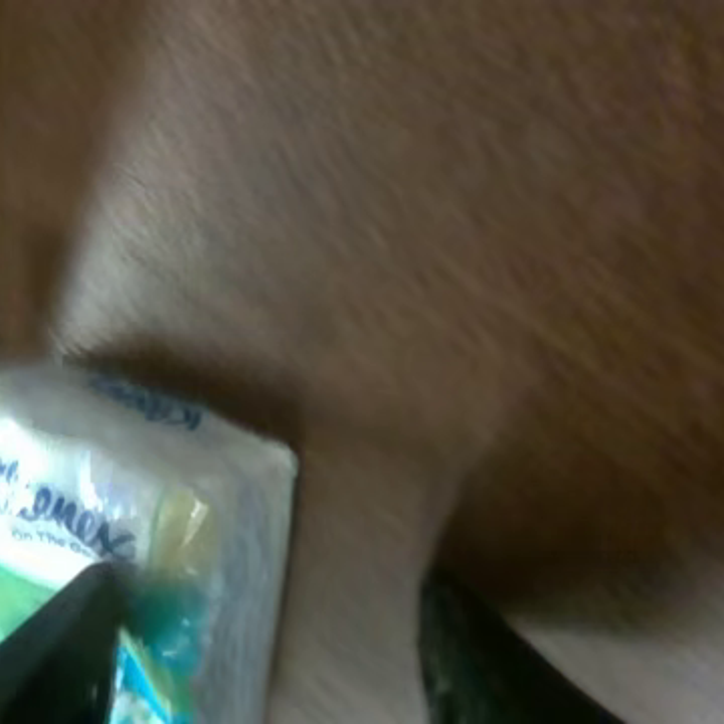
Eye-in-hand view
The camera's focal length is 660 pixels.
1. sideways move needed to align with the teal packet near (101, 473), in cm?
2.1 centimetres to the left.
